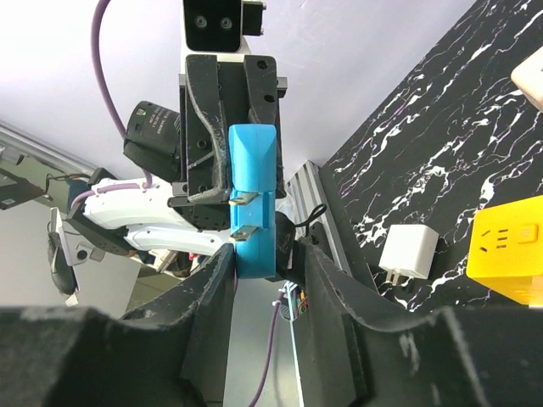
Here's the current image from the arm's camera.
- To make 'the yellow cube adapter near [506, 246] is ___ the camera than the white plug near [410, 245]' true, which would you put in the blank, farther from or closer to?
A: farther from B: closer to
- B: closer to
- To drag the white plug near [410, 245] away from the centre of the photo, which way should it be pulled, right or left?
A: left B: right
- B: right
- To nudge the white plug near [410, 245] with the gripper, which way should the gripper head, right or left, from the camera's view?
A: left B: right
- B: right
